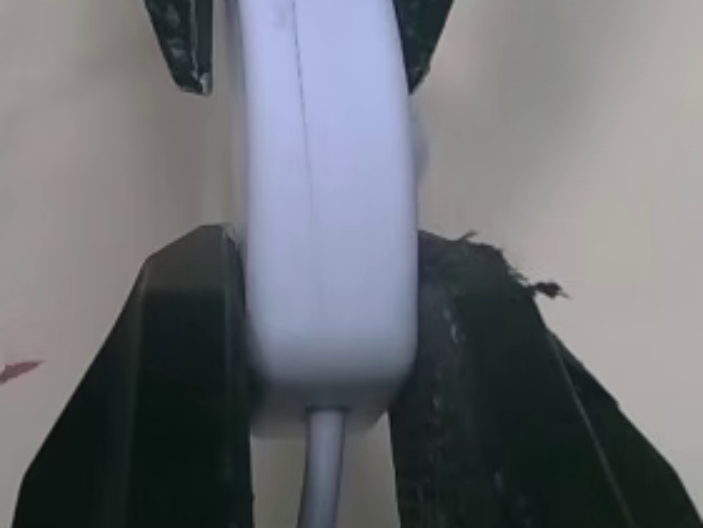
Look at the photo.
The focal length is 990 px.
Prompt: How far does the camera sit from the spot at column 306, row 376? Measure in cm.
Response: I'd estimate 7 centimeters.

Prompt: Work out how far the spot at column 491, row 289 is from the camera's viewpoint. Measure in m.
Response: I'd estimate 0.08 meters.

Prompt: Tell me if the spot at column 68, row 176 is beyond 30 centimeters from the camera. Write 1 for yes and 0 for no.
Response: 0

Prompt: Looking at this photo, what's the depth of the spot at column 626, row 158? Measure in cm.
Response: 16 centimeters.

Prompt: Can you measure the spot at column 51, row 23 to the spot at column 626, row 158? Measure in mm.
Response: That's roughly 109 millimeters.

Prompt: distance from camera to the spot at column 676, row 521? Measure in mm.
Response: Approximately 69 millimeters.

